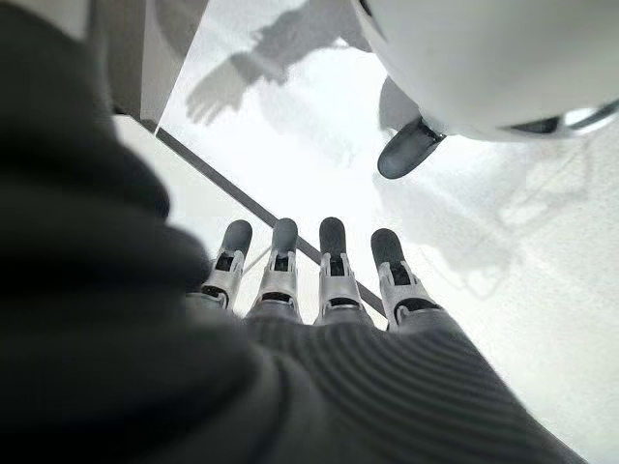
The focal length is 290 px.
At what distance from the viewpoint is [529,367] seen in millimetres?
551

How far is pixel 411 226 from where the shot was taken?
54.2 centimetres

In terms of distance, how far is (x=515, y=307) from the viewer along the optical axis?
0.526m

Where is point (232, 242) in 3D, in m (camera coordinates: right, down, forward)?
(-0.022, 0.003, 0.123)

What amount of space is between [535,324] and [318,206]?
0.455 meters

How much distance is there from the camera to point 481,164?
1.559 ft

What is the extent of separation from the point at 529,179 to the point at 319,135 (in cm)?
35.2

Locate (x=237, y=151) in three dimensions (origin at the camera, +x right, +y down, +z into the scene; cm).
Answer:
(-10.0, -17.6, 61.1)

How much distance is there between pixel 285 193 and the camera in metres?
0.604

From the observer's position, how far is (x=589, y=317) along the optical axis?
490 mm

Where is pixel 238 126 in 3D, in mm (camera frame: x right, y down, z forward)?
(-95, -222, 592)

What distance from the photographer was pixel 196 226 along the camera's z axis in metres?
0.430

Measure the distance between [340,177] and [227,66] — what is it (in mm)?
309

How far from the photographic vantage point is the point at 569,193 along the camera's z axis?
447 millimetres

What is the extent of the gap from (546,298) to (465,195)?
0.772ft

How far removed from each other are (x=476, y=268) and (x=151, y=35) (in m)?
0.783

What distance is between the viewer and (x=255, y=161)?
0.605 m

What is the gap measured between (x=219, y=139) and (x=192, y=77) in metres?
0.131

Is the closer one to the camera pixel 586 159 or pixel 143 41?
pixel 586 159
